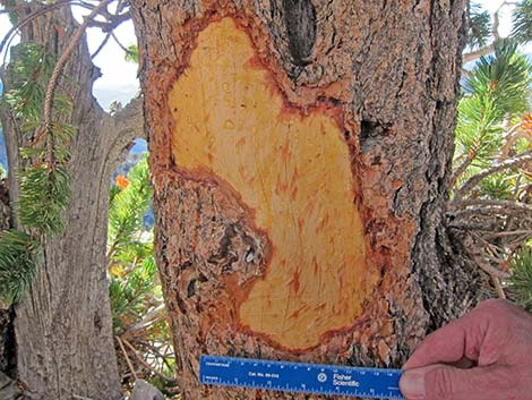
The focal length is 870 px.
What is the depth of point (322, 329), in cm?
66.0
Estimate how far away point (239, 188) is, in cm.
64.7
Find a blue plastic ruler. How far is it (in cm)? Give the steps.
Pixel: (299, 376)
Edge pixels: (199, 369), (396, 385)
Size in pixels = √((396 − 199)² + (385 − 369)²) = 198 px
True size ≈ 15.1 cm
Distance = focal length × true size / size in pixels = 870 × 15.1 / 198 = 66.3 cm
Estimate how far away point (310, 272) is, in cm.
65.2
